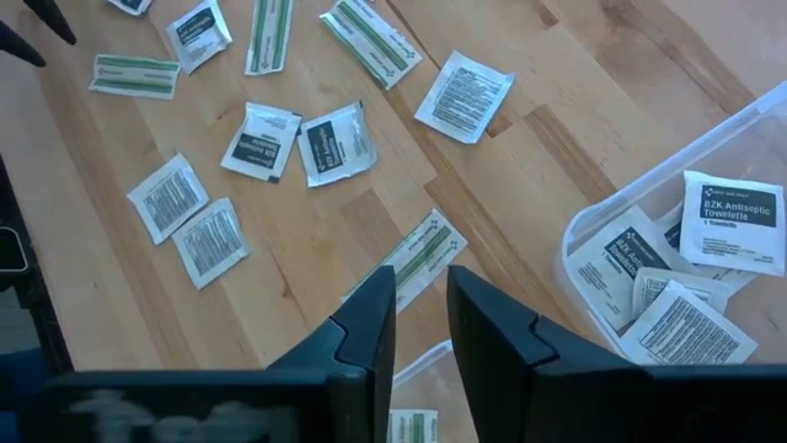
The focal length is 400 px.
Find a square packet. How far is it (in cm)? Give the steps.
Position in the image: (261, 145)
Edges: (249, 175), (273, 107)
Size in pixels = √((273 − 249)² + (175 − 107)²) = 72 px
Physical size ≈ 5.6 cm
Distance = focal length × physical size / size in pixels = 400 × 5.6 / 72 = 31.1 cm
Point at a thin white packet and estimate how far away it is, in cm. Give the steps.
Position in the image: (167, 197)
Edges: (143, 219), (196, 177)
Size in pixels = √((196 − 143)² + (219 − 177)²) = 68 px
Physical size ≈ 5.6 cm
Distance = focal length × physical size / size in pixels = 400 × 5.6 / 68 = 32.9 cm
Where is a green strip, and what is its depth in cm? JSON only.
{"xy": [389, 51], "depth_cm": 30.0}
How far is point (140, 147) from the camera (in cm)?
33.4
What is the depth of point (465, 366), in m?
0.090
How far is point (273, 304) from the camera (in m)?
0.285
